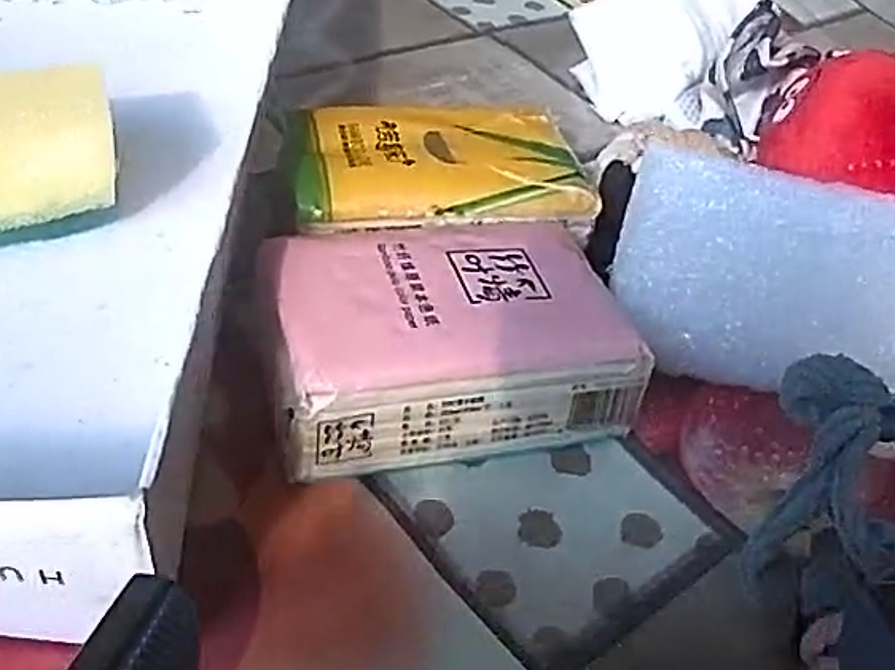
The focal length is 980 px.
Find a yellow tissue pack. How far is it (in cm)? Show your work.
Pixel: (445, 169)
Edge pixels: (291, 170), (573, 157)
Size in pixels = √((573 − 291)² + (170 − 157)²) = 282 px
Actual size ≈ 6.8 cm
Distance from the camera = focal length × actual size / size in pixels = 980 × 6.8 / 282 = 23.6 cm
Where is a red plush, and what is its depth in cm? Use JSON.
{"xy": [867, 137], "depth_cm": 23.1}
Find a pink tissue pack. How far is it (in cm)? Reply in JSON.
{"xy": [453, 352], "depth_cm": 18.2}
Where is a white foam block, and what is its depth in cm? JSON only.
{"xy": [811, 272], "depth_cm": 20.7}
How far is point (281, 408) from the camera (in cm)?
17.9
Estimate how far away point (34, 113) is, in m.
0.208
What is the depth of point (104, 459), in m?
0.177
